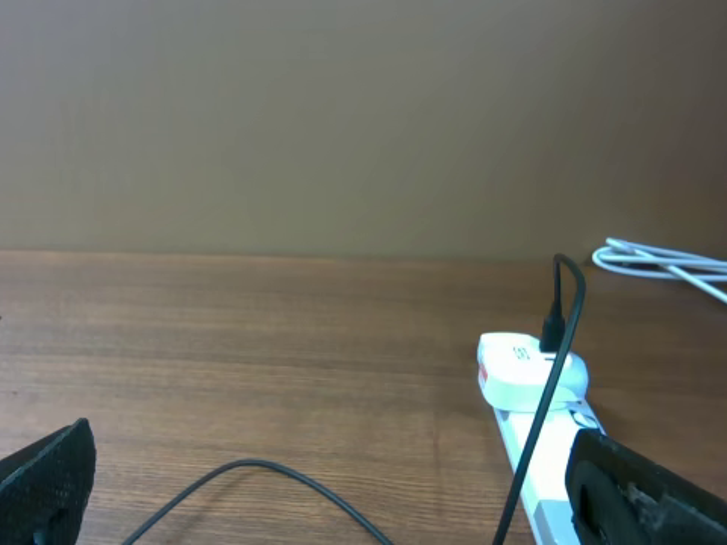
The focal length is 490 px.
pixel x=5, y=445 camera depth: 32.4 centimeters
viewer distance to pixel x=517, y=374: 34.0 centimeters
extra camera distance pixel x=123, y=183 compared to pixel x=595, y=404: 19.4 centimeters
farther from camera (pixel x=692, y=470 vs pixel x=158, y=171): Pixel x=158, y=171
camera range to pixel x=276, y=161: 58.0 centimeters
